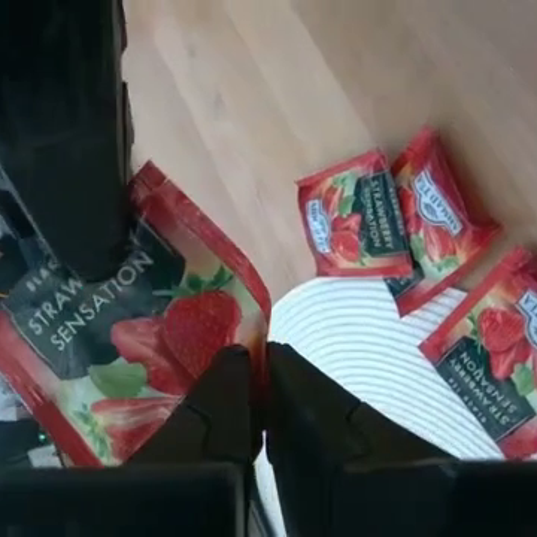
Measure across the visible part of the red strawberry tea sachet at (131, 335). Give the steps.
Physical span ≈ 6.2 cm
Endpoints: (38, 421), (232, 244)
Span in pixels = √((232 - 38)² + (421 - 244)²) = 263 px
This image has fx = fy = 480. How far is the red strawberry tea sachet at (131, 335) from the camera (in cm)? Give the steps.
Distance = focal length · physical span / span in pixels = 480 · 6.2 / 263 = 11.3 cm
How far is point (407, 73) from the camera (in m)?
0.22
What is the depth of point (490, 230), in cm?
19.6
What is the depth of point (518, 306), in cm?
19.3
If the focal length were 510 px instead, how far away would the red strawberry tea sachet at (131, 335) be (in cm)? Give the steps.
Distance = focal length · physical span / span in pixels = 510 · 6.2 / 263 = 12.0 cm
